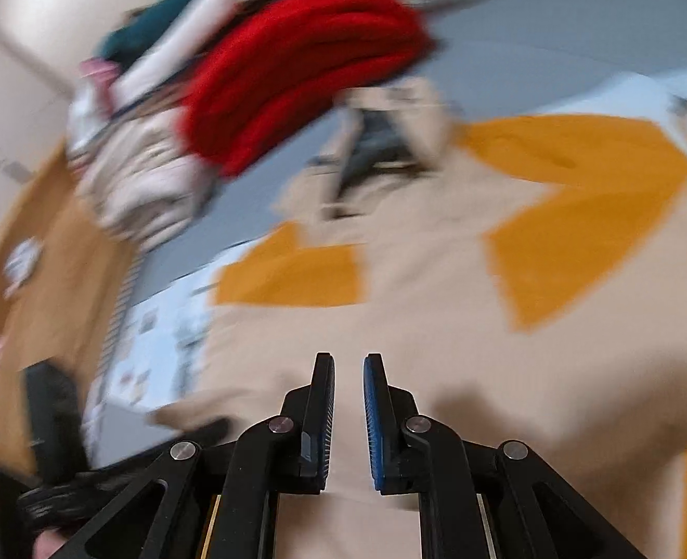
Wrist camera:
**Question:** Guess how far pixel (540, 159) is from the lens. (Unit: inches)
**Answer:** 9.4

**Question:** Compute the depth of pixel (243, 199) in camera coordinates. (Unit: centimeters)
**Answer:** 63.8

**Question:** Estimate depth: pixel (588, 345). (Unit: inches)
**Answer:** 6.2

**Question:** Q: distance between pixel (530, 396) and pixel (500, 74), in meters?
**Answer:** 0.412

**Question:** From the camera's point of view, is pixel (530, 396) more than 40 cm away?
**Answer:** No.

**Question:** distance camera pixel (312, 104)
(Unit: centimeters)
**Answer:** 57.5

